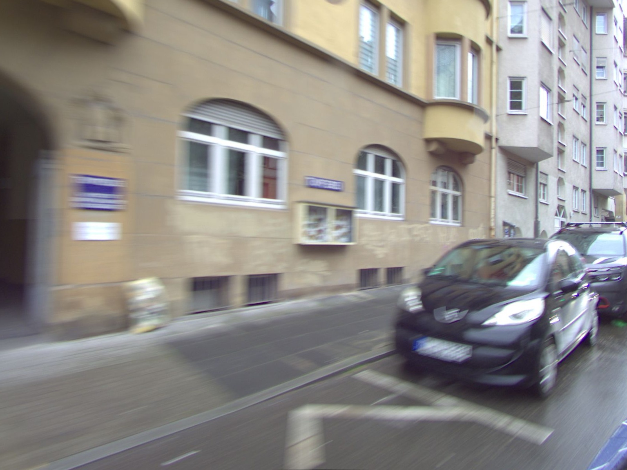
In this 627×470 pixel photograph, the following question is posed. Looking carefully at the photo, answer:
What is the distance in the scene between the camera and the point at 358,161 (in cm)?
940

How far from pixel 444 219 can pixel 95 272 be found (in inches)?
366

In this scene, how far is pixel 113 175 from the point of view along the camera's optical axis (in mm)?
5089

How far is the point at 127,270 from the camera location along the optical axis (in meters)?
5.36

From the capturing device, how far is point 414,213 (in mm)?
10152

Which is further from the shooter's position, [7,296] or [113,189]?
[7,296]

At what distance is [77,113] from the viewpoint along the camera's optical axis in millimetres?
4931

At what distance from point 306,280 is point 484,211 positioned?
8.18m

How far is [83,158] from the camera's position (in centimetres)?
487

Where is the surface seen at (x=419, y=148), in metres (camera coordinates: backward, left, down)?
(-10.34, -2.85, -2.24)

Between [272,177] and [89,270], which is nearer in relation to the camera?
[89,270]

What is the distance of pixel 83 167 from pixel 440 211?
30.1 feet

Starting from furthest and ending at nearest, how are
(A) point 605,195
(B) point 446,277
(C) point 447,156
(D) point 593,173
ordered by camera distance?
(A) point 605,195 → (D) point 593,173 → (C) point 447,156 → (B) point 446,277

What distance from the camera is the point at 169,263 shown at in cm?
577

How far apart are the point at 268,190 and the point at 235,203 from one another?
1119 mm

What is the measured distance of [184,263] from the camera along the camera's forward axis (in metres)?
5.92

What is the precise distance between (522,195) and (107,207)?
593 inches

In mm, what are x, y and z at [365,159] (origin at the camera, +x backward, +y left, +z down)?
(-9560, -1281, -1786)

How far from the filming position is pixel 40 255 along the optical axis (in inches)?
226

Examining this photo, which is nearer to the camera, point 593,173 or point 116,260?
point 116,260

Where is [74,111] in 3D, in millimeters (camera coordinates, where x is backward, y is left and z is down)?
(-4899, 2974, -1479)

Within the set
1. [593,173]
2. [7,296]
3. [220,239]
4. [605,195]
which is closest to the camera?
[220,239]

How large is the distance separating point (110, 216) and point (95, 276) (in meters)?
0.75
